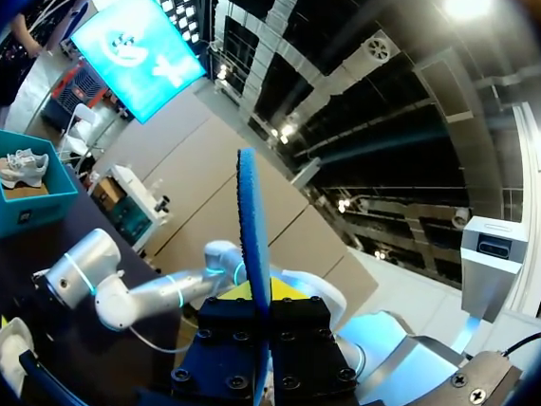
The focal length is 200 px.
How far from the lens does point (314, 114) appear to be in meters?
5.622

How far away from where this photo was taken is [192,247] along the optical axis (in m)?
1.994

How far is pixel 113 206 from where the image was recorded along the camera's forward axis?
4.747 ft

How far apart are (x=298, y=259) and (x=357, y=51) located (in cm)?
406.9

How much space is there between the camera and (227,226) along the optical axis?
2.066 metres

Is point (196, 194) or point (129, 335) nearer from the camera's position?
point (129, 335)

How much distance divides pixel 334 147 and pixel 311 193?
247.7cm

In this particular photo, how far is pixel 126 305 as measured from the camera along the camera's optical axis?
0.290 m

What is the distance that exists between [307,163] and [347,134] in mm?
2287

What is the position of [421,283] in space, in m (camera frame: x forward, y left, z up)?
(1.801, -1.864, -0.987)

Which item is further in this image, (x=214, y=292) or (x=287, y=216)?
(x=287, y=216)

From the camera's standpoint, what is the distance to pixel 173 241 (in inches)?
77.38

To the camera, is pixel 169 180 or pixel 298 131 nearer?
pixel 169 180

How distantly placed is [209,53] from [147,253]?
25.823 feet

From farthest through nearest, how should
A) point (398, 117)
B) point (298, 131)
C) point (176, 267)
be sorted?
1. point (298, 131)
2. point (398, 117)
3. point (176, 267)

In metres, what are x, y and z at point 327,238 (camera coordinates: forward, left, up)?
(2.209, -0.656, -0.407)

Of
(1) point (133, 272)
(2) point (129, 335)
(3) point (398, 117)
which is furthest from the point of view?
(3) point (398, 117)

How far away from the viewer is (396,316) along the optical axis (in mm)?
382

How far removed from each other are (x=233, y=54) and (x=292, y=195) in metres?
6.365

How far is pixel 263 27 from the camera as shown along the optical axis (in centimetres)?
375.0

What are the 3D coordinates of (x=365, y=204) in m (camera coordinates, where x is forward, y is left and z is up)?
(6.653, -3.428, -0.057)

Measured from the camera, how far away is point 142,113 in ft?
3.765

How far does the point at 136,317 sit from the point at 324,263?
2.144 metres
